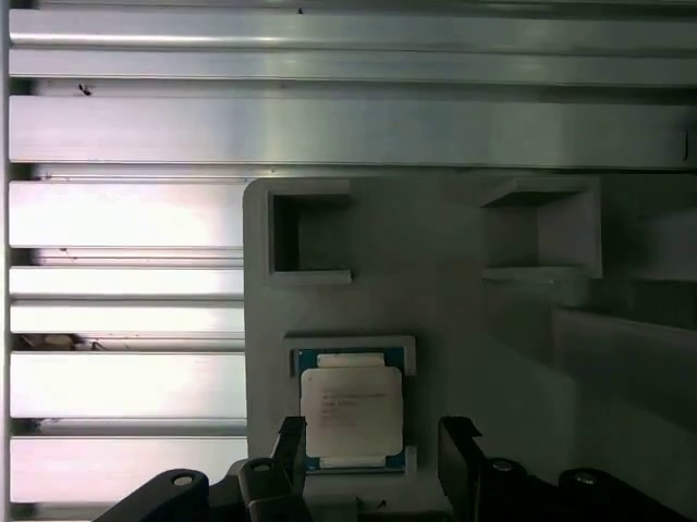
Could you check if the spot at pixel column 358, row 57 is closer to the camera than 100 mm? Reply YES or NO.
NO
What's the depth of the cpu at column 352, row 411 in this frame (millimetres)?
approximately 182 mm
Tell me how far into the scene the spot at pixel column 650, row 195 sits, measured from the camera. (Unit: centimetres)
approximately 19.9 cm
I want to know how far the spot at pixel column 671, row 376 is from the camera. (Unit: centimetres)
approximately 13.0 cm
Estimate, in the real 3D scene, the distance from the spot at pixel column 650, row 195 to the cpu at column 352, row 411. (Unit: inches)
approximately 6.7 in
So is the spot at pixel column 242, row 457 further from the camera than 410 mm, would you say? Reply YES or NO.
NO
